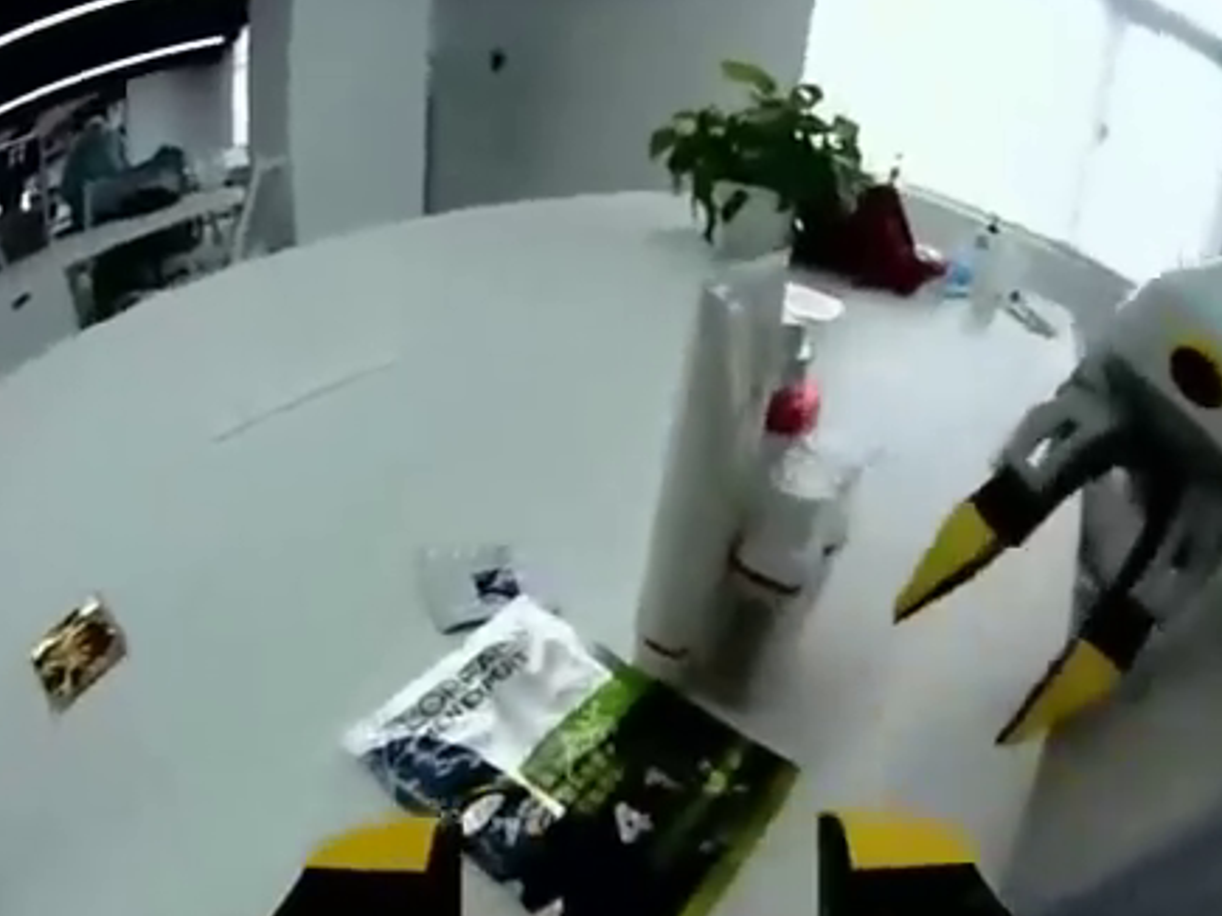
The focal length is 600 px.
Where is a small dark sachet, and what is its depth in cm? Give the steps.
Location: (467, 585)
Edge pixels: (420, 592), (521, 587)
Span in pixels = √((521 − 420)² + (592 − 587)²) = 101 px
Real span ≈ 5.4 cm
Distance = focal length × real span ÷ span in pixels = 600 × 5.4 ÷ 101 = 32.1 cm
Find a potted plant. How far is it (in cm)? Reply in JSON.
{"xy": [768, 150], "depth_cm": 75.4}
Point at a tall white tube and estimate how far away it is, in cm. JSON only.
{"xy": [706, 450], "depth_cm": 18.0}
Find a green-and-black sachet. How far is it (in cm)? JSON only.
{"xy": [644, 816], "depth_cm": 21.8}
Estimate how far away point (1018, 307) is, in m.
1.050
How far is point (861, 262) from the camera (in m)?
0.909
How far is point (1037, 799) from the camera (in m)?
0.229
